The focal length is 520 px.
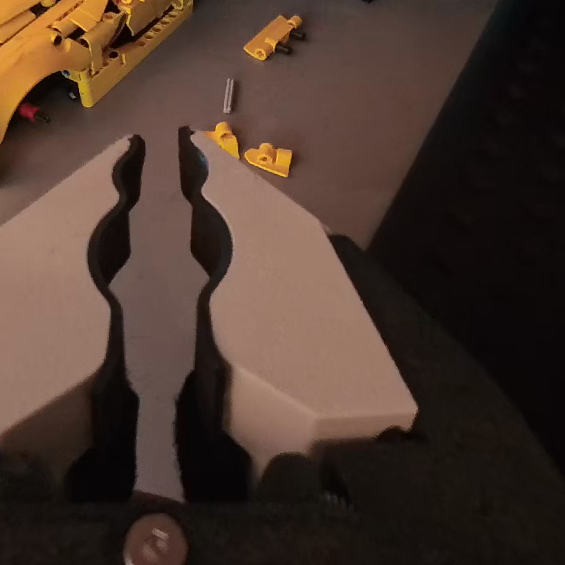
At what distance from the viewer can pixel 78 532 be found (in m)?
0.05

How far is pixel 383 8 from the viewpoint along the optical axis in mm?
323

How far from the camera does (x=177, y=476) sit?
0.18 meters

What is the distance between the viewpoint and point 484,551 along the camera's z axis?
6.5cm

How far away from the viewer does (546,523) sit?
0.224 feet

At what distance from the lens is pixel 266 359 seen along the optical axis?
0.253 feet

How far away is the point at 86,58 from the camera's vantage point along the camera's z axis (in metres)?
0.23

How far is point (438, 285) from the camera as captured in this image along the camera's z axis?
21.3 cm
